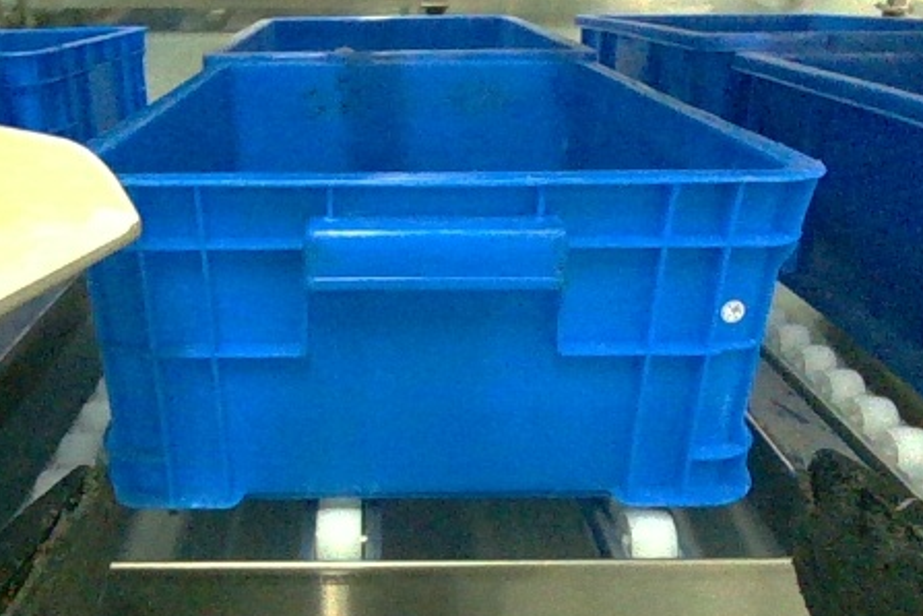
How far away along the pointing direction is the large blue crate at (455,294) from the gripper fingertips?
A. 14.0 centimeters
B. 23.1 centimeters
B. 23.1 centimeters
What lateral offset separates the white rollers at (339,532) from the gripper's fingertips?
A. left 2.5 centimeters
B. right 2.5 centimeters
A. left 2.5 centimeters
In the direction the gripper is pointing, how far off is the white rollers at (339,532)?
A. 21.7 centimeters
B. 12.6 centimeters
A. 21.7 centimeters
Does the large blue crate at (455,294) appear on the left or right relative to the tool tip?
A. left
B. right
B. right
